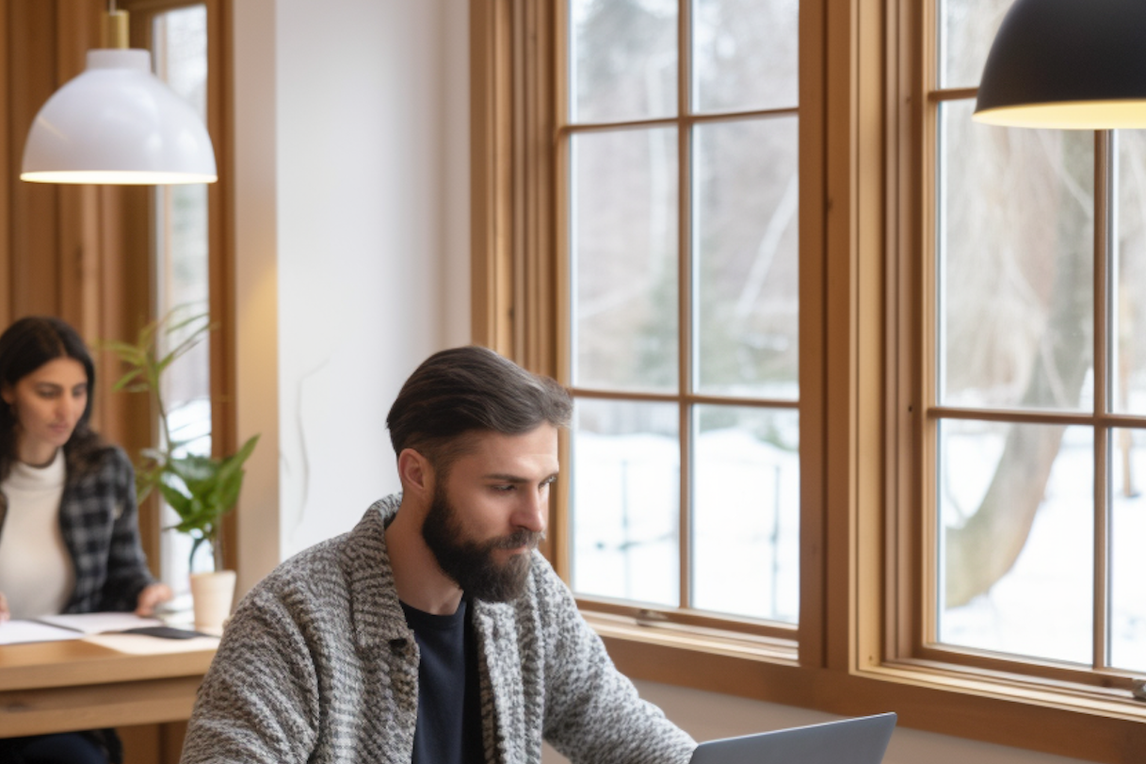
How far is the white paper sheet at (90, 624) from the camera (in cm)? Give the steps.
Opposite edges: (38, 620), (157, 621)
Actual span ≈ 24.5 cm
Apparent span = √((157 - 38)² + (621 - 620)²) = 119 px
Focal length ≈ 1890 px
Distance = focal length × actual span / apparent span = 1890 × 24.5 / 119 = 389.1 cm
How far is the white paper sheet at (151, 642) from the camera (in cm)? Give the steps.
Opposite edges: (87, 641), (220, 638)
Actual span ≈ 25.6 cm
Apparent span = √((220 - 87)² + (641 - 638)²) = 133 px
Distance = focal length × actual span / apparent span = 1890 × 25.6 / 133 = 363.8 cm
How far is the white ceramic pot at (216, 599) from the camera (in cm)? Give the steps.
Opposite edges: (213, 571), (213, 635)
Actual span ≈ 13.2 cm
Apparent span = 635 - 571 = 64 px
Distance = focal length × actual span / apparent span = 1890 × 13.2 / 64 = 389.8 cm
